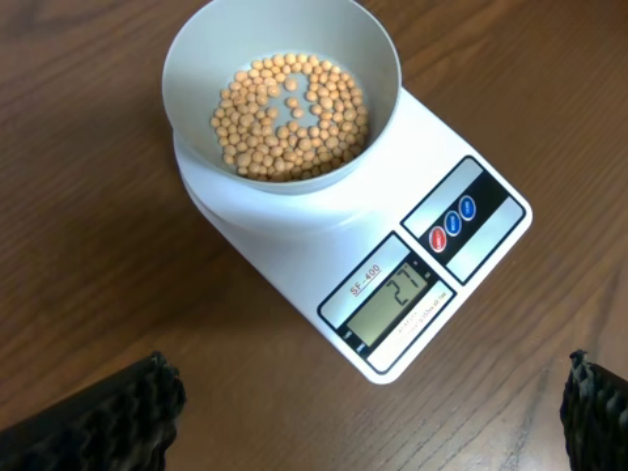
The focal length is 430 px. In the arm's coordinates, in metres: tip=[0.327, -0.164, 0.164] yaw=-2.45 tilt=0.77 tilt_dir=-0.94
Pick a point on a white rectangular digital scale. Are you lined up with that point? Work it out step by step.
White rectangular digital scale: at (377, 249)
Where the gripper would land if it went straight down: (357, 376)
Offset right in the image ≈ 0.010 m
Offset up in the image ≈ 0.073 m
Image right, in the arm's axes = (cos(yaw), sin(yaw)) = (cos(-2.45), sin(-2.45)) = (-0.770, -0.638)
Image up, in the arm's axes = (-sin(yaw), cos(yaw)) = (0.638, -0.770)
Move = offset right × image right + offset up × image up = 0.010 × (-0.770, -0.638) + 0.073 × (0.638, -0.770) = (0.039, -0.063) m
Target = tip + move = (0.327, -0.164) + (0.039, -0.063) = (0.366, -0.227) m
Distance to move = √(0.039² + (-0.063)²) = 0.074 m
Lined up (within 0.02 m)? 0.074 ≥ 0.02, so no
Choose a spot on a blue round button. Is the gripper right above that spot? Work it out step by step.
Blue round button: at (467, 208)
Where the gripper would land if it went straight down: (357, 376)
Offset right in the image ≈ 0.067 m
Offset up in the image ≈ 0.103 m
Image right, in the arm's axes = (cos(yaw), sin(yaw)) = (cos(-2.45), sin(-2.45)) = (-0.770, -0.638)
Image up, in the arm's axes = (-sin(yaw), cos(yaw)) = (0.638, -0.770)
Move = offset right × image right + offset up × image up = 0.067 × (-0.770, -0.638) + 0.103 × (0.638, -0.770) = (0.014, -0.122) m
Target = tip + move = (0.327, -0.164) + (0.014, -0.122) = (0.341, -0.286) m
Distance to move = √(0.014² + (-0.122)²) = 0.123 m
Lined up (within 0.02 m)? 0.123 ≥ 0.02, so no
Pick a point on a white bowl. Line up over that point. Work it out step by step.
White bowl: at (237, 32)
Where the gripper would land if it went straight down: (357, 376)
Offset right in the image ≈ -0.075 m
Offset up in the image ≈ 0.184 m
Image right, in the arm's axes = (cos(yaw), sin(yaw)) = (cos(-2.45), sin(-2.45)) = (-0.770, -0.638)
Image up, in the arm's axes = (-sin(yaw), cos(yaw)) = (0.638, -0.770)
Move = offset right × image right + offset up × image up = -0.075 × (-0.770, -0.638) + 0.184 × (0.638, -0.770) = (0.175, -0.094) m
Target = tip + move = (0.327, -0.164) + (0.175, -0.094) = (0.502, -0.258) m
Distance to move = √(0.175² + (-0.094)²) = 0.199 m
Lined up before moving (within 0.02 m)? 0.199 ≥ 0.02, so no
